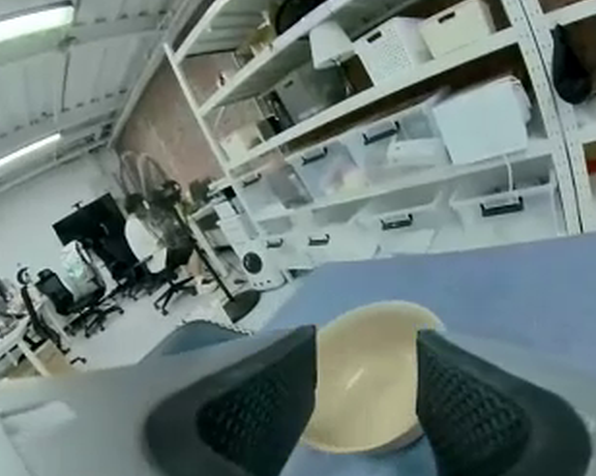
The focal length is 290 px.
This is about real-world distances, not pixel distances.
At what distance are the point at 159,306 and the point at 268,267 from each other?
1822 mm

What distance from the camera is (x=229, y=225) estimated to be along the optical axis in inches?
107.55

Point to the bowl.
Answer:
(362,387)

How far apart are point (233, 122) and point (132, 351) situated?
2.36 m

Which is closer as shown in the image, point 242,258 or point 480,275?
point 480,275

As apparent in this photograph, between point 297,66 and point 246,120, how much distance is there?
0.94 metres

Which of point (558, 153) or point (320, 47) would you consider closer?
point (558, 153)

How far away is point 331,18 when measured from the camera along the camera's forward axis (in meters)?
1.06

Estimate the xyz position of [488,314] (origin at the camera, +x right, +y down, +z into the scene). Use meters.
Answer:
(0.155, 0.070, 0.212)

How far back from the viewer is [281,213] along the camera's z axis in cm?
187.0

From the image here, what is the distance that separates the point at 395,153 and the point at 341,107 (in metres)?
0.34

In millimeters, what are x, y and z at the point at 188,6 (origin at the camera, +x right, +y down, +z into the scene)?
(-1095, -1994, 2149)

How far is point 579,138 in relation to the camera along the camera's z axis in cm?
66.3

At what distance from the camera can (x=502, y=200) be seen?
90.7cm

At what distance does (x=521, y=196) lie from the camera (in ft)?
2.80

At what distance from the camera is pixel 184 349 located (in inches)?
15.72

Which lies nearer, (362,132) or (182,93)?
(362,132)

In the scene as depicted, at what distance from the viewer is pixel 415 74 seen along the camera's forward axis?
94.1 cm
